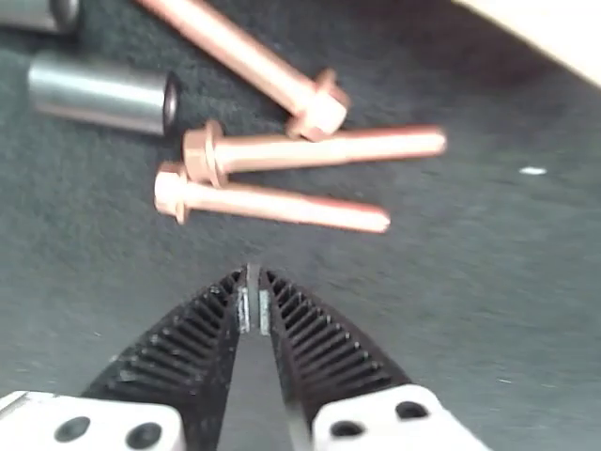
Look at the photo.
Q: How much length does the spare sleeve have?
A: 4.3cm
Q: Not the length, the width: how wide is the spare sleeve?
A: 1.9cm
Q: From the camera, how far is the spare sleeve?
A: 12.4cm
